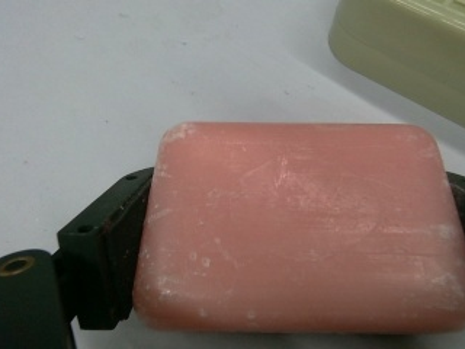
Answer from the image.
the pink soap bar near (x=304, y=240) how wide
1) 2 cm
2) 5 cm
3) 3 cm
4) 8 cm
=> 2)
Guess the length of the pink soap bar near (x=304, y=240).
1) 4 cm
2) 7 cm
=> 2)
